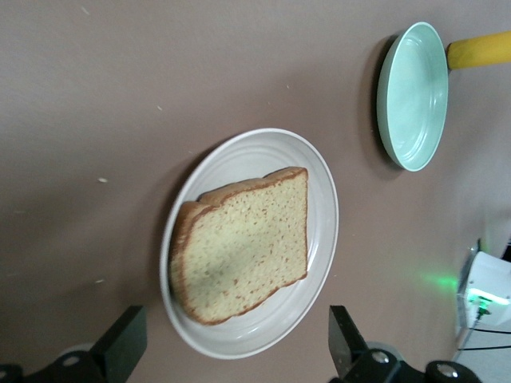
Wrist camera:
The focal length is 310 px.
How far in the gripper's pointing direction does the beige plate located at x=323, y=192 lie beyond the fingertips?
0.172 m.
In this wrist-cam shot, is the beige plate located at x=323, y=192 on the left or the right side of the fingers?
Right.
